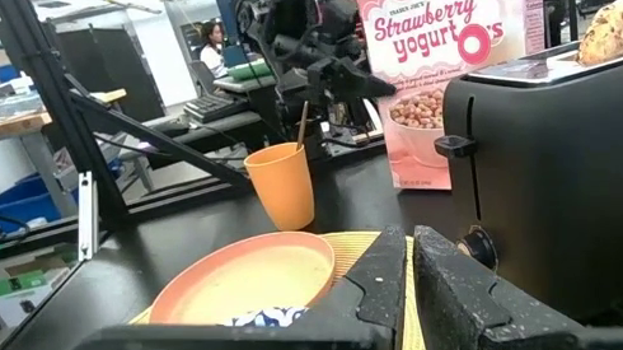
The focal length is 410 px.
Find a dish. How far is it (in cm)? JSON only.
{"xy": [268, 271], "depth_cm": 47.3}
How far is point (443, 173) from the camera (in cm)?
55.4
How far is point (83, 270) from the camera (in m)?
0.61
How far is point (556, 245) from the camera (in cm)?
27.8
